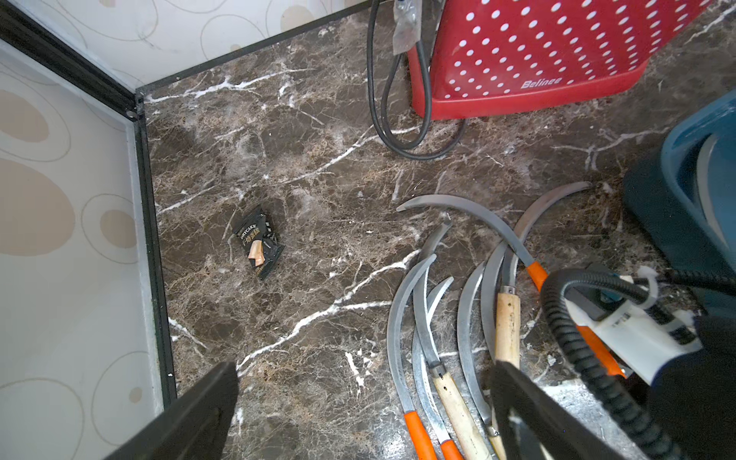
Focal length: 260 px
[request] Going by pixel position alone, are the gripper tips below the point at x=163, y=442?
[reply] No.
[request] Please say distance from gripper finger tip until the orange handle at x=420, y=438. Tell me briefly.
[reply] My estimate: 9.9 in.
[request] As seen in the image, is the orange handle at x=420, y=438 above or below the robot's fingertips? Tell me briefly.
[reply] In the image, the orange handle at x=420, y=438 is below the robot's fingertips.
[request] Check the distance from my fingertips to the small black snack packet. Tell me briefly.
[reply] Estimated at 10.8 in.
